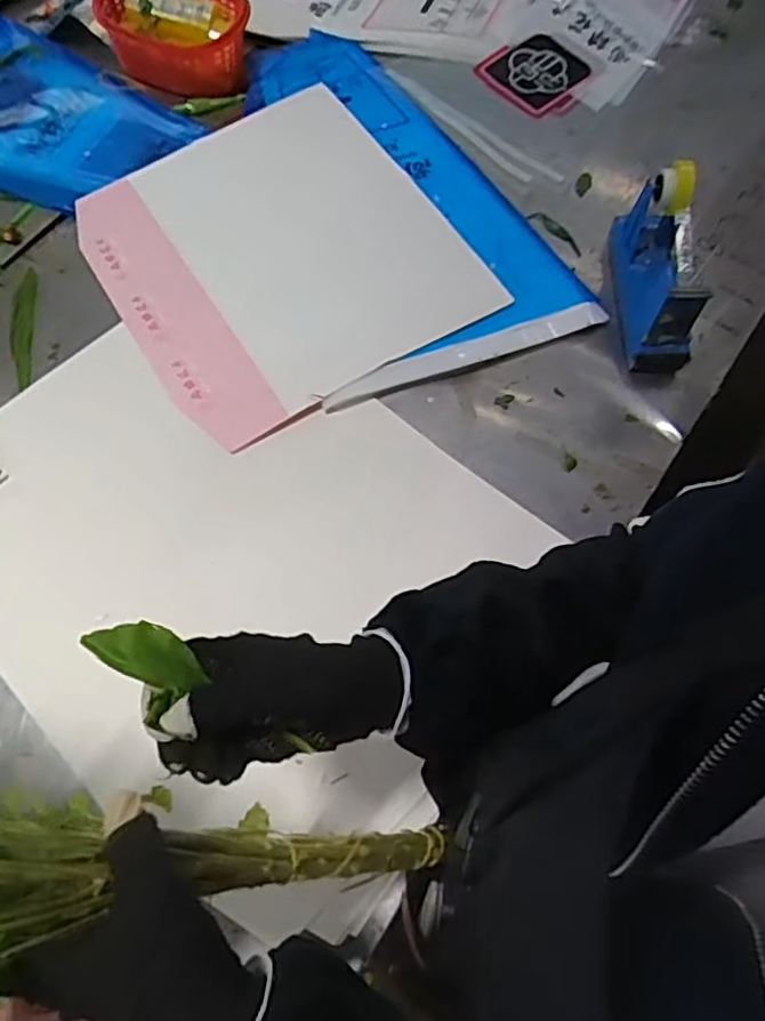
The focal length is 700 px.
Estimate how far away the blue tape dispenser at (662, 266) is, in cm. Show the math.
Edge pixels: (647, 181), (668, 375)
Real span ≈ 22.0 cm
Apparent span = √((668 − 647)² + (375 − 181)²) = 195 px
Depth = focal length × real span / apparent span = 700 × 22.0 / 195 = 79.0 cm
